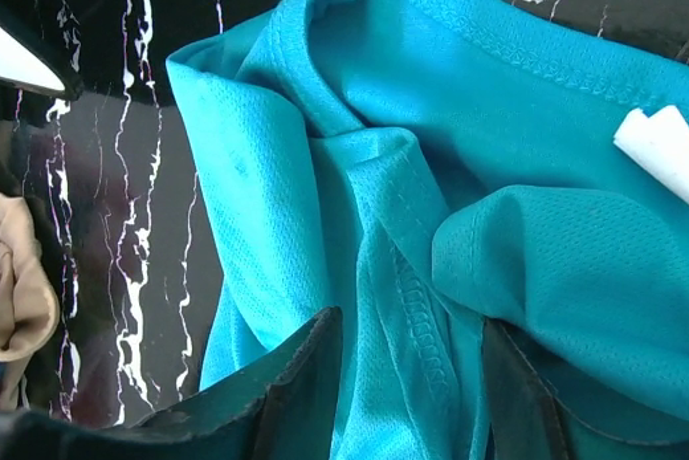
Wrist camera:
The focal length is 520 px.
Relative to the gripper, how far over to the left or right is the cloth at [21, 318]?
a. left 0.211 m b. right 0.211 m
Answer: a
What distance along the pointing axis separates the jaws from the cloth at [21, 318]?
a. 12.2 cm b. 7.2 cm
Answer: b
